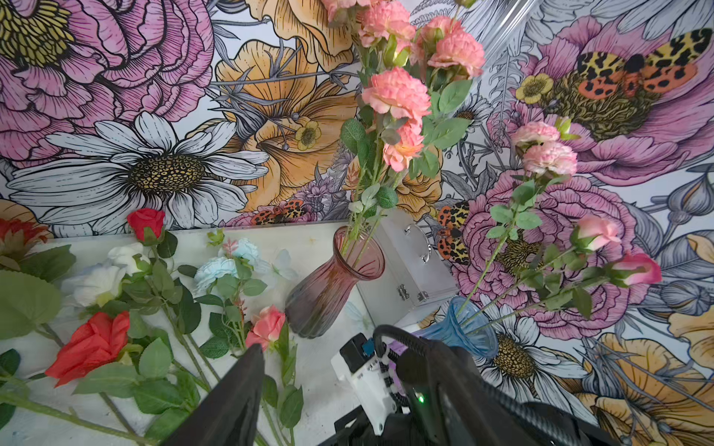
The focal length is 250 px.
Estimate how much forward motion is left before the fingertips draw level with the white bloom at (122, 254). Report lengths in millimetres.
254
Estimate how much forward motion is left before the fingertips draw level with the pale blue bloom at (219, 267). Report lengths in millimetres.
287
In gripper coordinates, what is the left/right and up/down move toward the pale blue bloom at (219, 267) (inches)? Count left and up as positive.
[8.8, -7.1]
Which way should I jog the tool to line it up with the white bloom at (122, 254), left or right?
left
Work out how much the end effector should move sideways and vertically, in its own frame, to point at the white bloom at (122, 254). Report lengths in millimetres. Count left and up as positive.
[346, -134]
